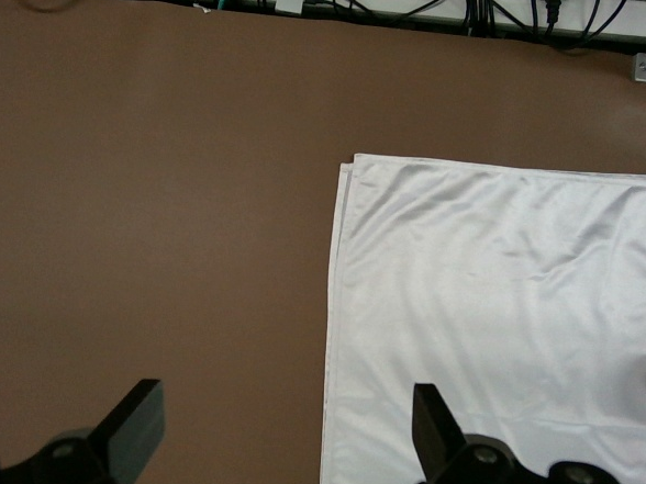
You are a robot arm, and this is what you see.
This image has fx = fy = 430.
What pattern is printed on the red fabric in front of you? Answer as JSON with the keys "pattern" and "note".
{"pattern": null, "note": "The fabric is white, not red, and no printed pattern is visible on it."}
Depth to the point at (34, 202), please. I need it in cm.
Depth: 59 cm.
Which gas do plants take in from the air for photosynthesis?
Carbon dioxide
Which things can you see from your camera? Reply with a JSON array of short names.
["white cloth", "brown surface", "black cables", "black gripper fingers"]
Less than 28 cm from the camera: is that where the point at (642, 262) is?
No
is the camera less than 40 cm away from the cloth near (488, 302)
No
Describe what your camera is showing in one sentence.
A white, slightly wrinkled cloth lies on a plain brown surface, with two black gripper fingers at the bottom and dark cables along the top edge.
